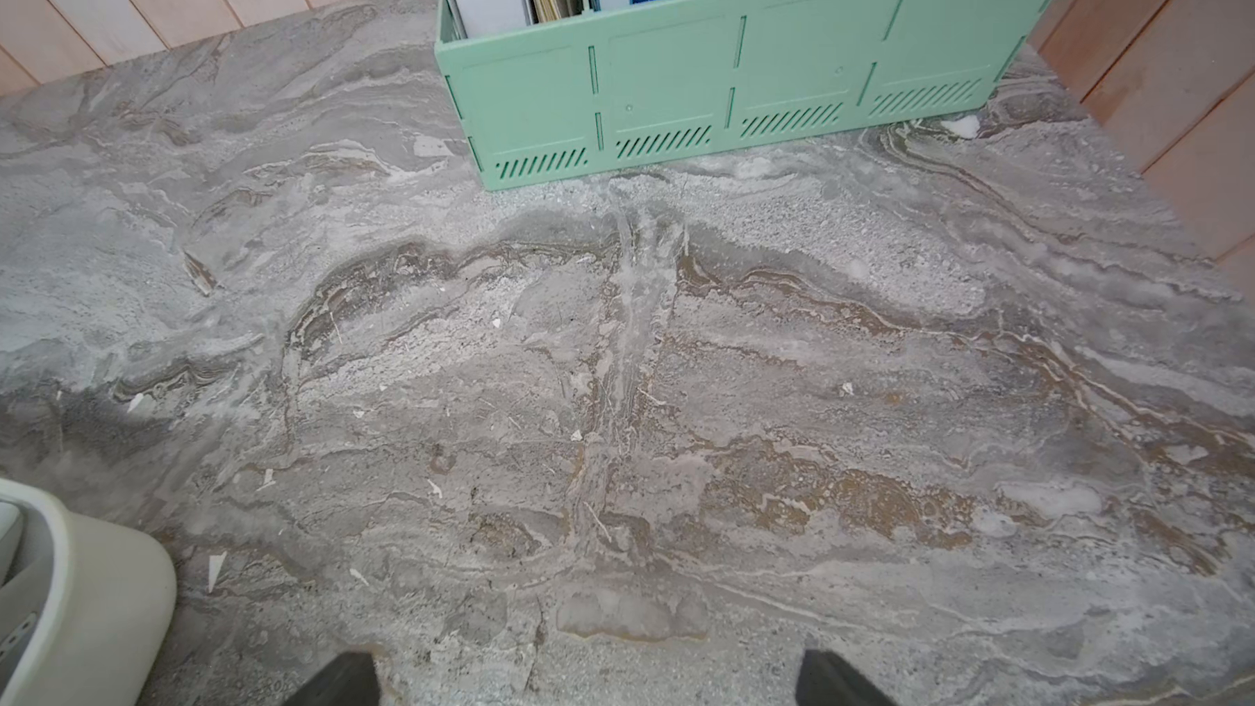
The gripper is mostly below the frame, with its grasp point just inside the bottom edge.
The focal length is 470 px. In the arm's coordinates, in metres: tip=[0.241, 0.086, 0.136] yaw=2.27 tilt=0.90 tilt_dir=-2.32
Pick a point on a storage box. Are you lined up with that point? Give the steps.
Storage box: at (670, 78)
Where the gripper would land if lowered vertically: (637, 656)
Error right in the image ≈ 0.032 m
Error up in the image ≈ 0.280 m
Image right, in the arm's axes = (cos(yaw), sin(yaw)) = (cos(2.27), sin(2.27)) = (-0.644, 0.765)
Image up, in the arm's axes = (-sin(yaw), cos(yaw)) = (-0.765, -0.644)
Move = error right × image right + error up × image up = 0.032 × (-0.644, 0.765) + 0.280 × (-0.765, -0.644) = (-0.235, -0.156) m
Target = tip + move = (0.241, 0.086) + (-0.235, -0.156) = (0.006, -0.070) m
Length of the move = √((-0.235)² + (-0.156)²) = 0.282 m
Lined up (within 0.02 m)? 0.282 ≥ 0.02, so no
